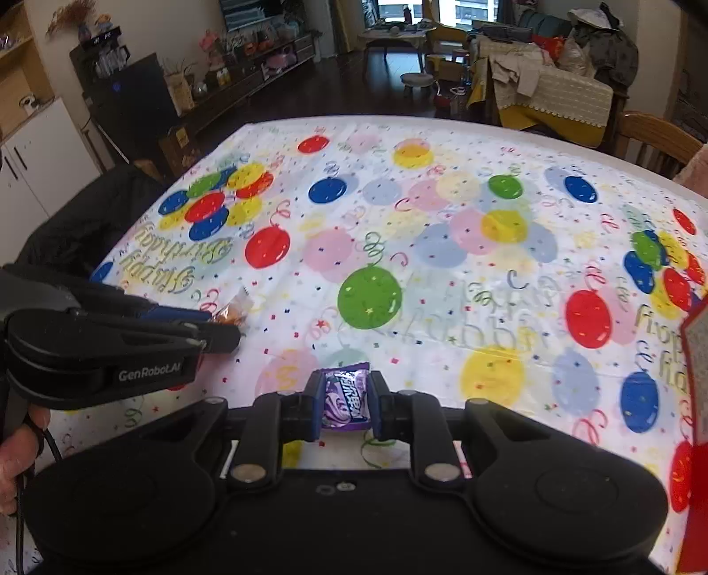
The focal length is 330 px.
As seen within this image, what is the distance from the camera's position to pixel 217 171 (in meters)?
0.38

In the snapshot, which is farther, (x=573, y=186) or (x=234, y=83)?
(x=234, y=83)

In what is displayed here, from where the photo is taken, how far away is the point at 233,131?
2.17 metres

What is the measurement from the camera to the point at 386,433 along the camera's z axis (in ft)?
0.31

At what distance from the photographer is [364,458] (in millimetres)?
166

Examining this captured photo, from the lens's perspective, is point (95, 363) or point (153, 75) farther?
point (153, 75)

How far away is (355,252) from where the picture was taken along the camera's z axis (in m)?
0.26

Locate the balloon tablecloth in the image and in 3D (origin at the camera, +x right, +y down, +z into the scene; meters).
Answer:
[443, 266], at (0.071, -0.027, 0.240)

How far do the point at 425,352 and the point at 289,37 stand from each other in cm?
413.3

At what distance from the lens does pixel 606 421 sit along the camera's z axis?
0.15 metres

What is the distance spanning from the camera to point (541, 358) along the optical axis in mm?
185

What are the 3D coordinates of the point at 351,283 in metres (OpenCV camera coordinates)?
(0.003, -0.013, 0.241)

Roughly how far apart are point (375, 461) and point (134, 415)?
0.17 metres

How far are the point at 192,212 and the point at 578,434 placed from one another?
0.40 m

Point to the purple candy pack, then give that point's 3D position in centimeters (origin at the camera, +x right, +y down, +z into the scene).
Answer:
(346, 394), at (0.0, 3.7, 12.9)

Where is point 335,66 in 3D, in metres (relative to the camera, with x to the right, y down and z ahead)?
(-0.147, -2.745, 3.146)

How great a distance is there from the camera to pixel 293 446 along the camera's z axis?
175mm

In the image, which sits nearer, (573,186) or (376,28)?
(573,186)

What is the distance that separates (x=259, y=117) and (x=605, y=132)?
248.4cm
